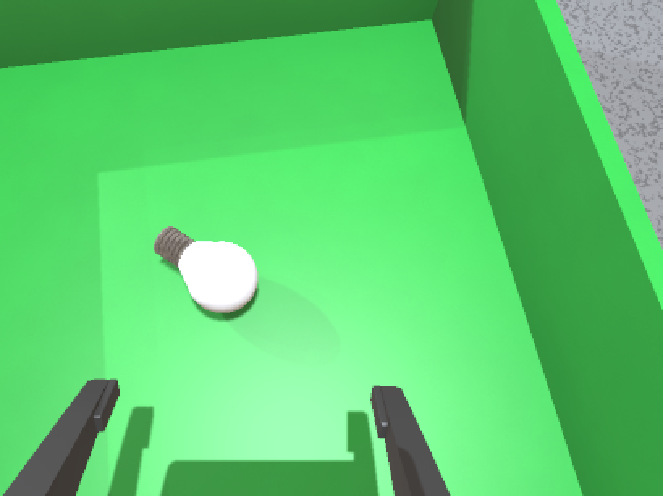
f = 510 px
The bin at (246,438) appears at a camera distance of 21 cm.
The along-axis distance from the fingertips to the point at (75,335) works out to 6 cm.
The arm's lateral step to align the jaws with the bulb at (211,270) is 2 cm to the left.
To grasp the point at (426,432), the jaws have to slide right.
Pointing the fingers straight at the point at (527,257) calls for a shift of 12 cm to the right and 0 cm up.
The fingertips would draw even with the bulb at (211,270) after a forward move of 6 cm.
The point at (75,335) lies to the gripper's left.
